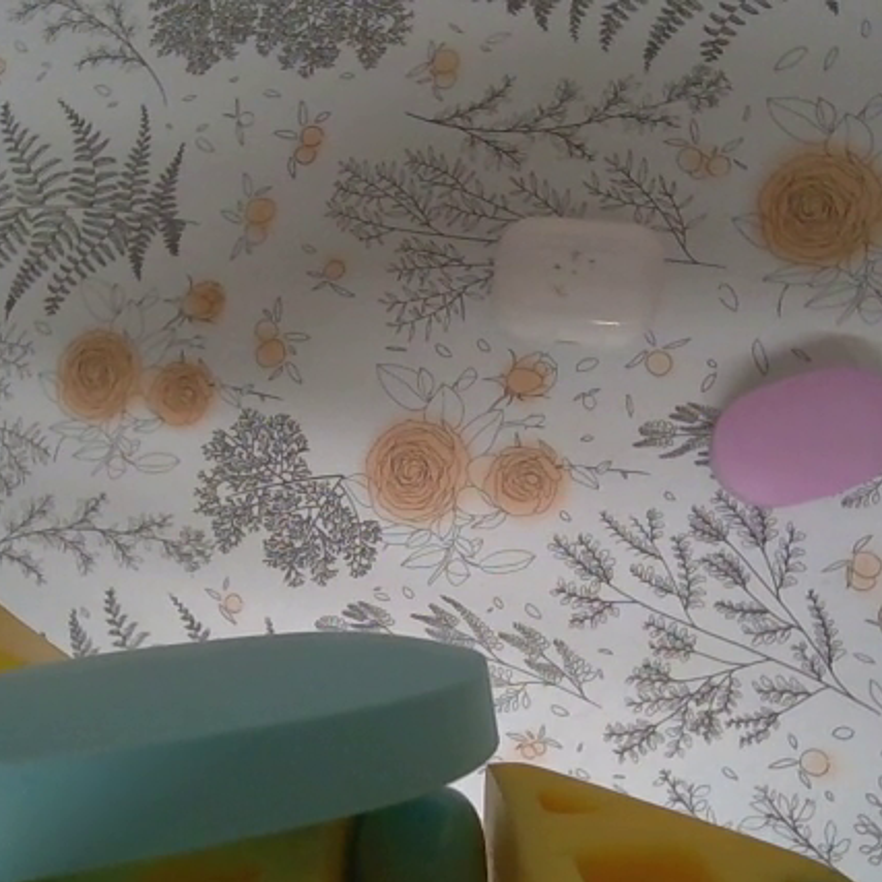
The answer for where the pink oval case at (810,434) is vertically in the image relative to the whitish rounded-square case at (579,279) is down.
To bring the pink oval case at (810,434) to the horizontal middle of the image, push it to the left.
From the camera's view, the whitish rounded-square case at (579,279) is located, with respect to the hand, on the right.
